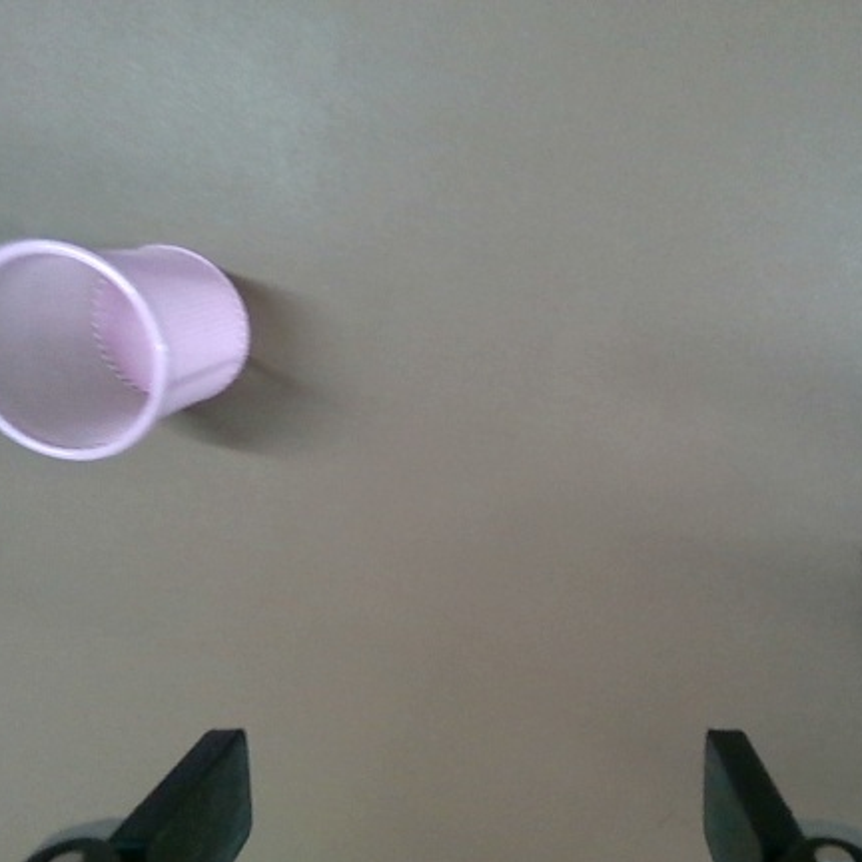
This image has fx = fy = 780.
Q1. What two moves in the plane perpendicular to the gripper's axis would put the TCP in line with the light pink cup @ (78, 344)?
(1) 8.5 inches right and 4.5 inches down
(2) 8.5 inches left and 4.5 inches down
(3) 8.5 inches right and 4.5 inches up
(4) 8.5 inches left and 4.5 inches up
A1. (4)

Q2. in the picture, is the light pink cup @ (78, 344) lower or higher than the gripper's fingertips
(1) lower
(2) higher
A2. (2)

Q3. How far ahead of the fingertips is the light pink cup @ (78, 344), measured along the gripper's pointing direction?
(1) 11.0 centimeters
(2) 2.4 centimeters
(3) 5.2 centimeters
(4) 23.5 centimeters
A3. (4)

